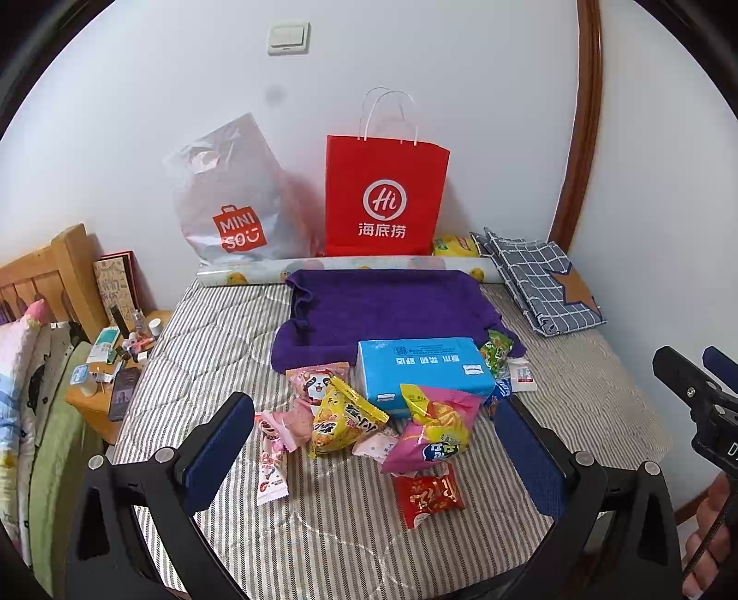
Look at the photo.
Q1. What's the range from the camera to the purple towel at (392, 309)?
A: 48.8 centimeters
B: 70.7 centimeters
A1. A: 48.8 centimeters

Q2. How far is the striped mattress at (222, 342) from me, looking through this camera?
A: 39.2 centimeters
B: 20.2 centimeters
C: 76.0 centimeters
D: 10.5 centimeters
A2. A: 39.2 centimeters

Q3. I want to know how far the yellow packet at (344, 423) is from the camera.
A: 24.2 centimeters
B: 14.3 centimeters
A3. A: 24.2 centimeters

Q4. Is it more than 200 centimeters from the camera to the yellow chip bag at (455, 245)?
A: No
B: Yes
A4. A: No

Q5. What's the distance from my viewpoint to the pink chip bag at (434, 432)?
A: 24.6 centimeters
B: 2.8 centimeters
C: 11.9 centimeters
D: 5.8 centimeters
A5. A: 24.6 centimeters

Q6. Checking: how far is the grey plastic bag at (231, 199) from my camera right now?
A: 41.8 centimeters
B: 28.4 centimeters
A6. A: 41.8 centimeters

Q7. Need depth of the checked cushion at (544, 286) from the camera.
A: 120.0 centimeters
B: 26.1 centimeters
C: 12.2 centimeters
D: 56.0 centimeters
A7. D: 56.0 centimeters

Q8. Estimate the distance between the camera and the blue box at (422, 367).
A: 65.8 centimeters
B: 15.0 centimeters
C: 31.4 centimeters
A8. C: 31.4 centimeters

